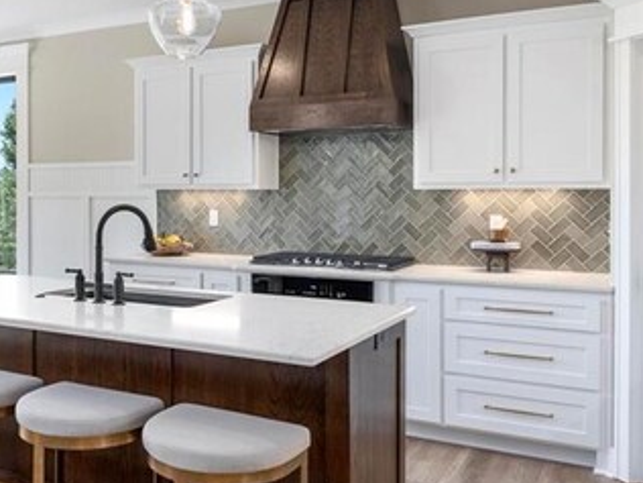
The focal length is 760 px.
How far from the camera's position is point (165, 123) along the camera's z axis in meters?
5.17

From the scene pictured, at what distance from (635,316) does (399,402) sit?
1.47 meters

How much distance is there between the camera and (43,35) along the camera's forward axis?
5.94m

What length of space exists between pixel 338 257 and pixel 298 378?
7.28 ft

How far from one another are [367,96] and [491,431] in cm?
188

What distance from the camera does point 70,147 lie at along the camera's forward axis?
593 centimetres

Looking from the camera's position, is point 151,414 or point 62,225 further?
point 62,225

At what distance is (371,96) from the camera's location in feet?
14.2

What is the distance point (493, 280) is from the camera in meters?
4.11

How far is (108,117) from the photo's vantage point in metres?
5.76

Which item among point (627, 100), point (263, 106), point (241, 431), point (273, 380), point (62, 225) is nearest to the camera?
point (241, 431)

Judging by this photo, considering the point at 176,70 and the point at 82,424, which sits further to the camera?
the point at 176,70

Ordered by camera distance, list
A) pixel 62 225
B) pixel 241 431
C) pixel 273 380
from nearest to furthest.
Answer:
pixel 241 431 → pixel 273 380 → pixel 62 225

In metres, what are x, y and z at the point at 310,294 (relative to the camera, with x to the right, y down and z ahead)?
(-0.08, 0.30, 4.47)

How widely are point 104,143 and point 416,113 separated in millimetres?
2559

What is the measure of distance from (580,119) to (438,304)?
1.18 meters

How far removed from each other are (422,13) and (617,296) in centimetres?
201

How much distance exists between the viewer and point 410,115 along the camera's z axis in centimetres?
453

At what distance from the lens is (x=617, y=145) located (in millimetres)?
3872

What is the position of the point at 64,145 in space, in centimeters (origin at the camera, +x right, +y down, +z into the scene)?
(-209, -78, 595)

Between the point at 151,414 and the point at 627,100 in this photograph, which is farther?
the point at 627,100

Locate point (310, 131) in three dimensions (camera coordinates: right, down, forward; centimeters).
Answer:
(-8, -71, 494)

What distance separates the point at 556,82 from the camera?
4.18 m
